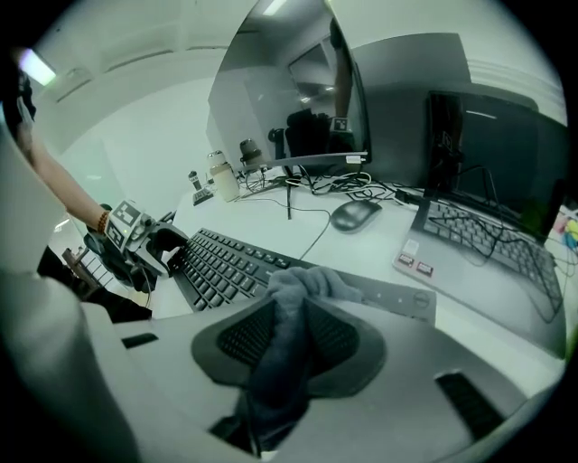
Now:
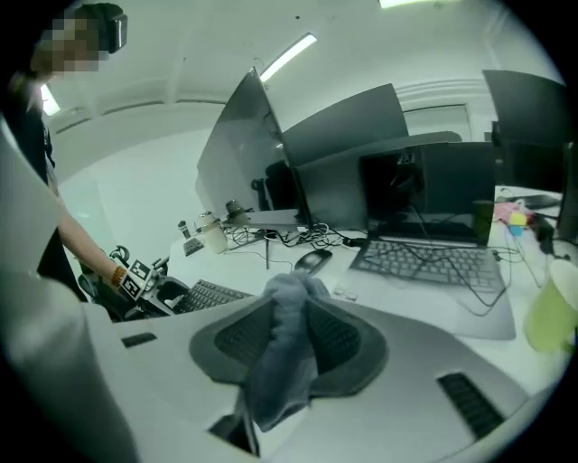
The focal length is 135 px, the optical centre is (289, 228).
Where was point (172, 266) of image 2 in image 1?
[177, 218]
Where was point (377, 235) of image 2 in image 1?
[436, 197]
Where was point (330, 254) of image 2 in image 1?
[379, 208]
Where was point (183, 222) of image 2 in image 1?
[194, 173]
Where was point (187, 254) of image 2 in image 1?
[195, 204]
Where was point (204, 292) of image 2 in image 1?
[204, 243]
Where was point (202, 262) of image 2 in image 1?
[210, 211]
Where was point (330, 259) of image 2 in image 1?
[379, 214]
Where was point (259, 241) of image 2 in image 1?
[278, 189]
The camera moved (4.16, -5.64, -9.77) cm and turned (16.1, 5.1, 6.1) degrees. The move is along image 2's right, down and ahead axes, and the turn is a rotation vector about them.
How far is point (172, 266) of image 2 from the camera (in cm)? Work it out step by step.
Same point in image 1: (177, 218)
Lens distortion: too large to triangulate
Estimated depth: about 68.4 cm
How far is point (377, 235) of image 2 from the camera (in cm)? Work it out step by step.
Same point in image 1: (436, 197)
Lens distortion: too large to triangulate
Estimated depth: about 33.8 cm
